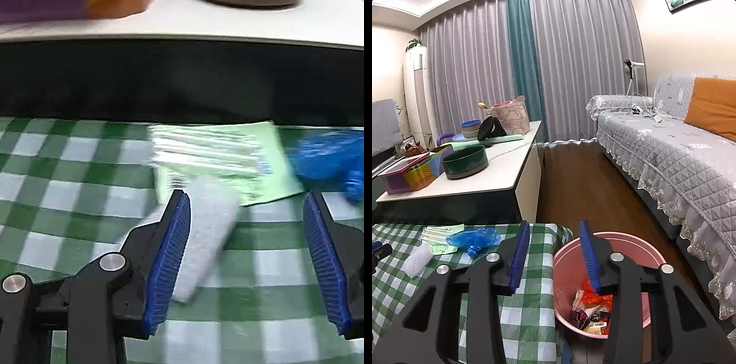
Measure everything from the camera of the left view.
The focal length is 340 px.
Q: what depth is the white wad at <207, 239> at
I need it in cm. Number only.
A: 23.0
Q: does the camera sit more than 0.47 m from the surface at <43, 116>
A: No.
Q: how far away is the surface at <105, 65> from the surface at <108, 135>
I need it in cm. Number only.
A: 7.0
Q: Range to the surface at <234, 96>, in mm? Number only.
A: 323
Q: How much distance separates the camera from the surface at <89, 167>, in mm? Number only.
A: 310
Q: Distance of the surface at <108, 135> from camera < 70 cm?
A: Yes.
